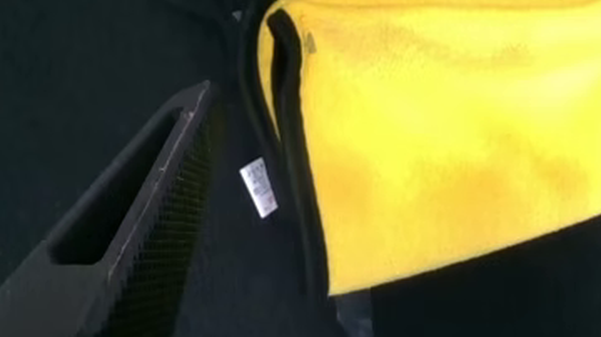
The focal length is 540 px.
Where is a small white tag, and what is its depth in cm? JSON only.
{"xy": [259, 187], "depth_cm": 24.3}
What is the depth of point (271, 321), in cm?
24.2
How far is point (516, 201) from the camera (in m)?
0.235
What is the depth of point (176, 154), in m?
0.105
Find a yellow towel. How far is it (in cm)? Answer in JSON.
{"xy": [506, 100], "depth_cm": 23.8}
